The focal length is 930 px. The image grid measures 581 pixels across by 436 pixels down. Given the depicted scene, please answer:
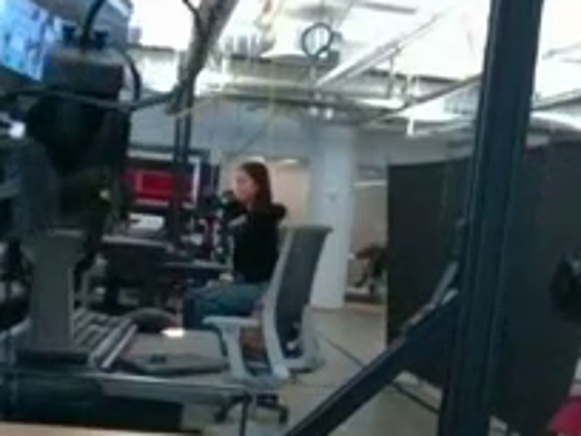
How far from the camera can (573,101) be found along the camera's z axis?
469.0cm

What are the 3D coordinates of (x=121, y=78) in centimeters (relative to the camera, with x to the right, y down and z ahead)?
(-11.9, -9.5, 64.7)

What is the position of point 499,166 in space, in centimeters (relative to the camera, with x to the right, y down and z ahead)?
(14.1, -3.3, 65.6)

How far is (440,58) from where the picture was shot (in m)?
4.83

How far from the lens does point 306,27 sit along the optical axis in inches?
185.86

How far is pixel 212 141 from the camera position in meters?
4.78

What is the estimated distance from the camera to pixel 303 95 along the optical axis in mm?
4786

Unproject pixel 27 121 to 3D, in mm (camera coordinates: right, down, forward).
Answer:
(-179, -65, 623)

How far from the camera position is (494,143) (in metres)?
0.66

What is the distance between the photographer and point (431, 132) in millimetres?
4907

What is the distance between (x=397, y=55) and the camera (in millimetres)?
4811

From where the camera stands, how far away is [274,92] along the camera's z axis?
476.4cm
